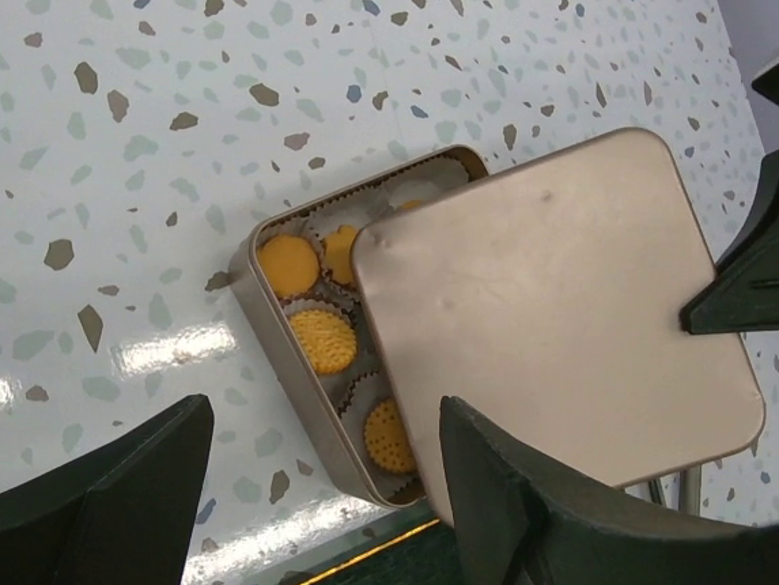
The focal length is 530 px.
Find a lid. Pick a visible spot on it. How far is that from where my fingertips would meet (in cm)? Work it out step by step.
Where the fingertips would meet: at (323, 406), depth ≈ 14.8 cm
Lid: at (526, 294), depth ≈ 28.6 cm
Forward = object depth - fingertip depth = 28.6 - 14.8 = 13.8 cm
Right of the fingertips ≈ 10.2 cm
Down from the fingertips ≈ -3.7 cm
Straight-line distance = √(forward² + right² + down²) = √(13.8² + 10.2² + (-3.7)²) = 17.6 cm
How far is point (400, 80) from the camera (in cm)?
41.9
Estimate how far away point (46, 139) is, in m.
0.31
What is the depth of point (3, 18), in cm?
30.6
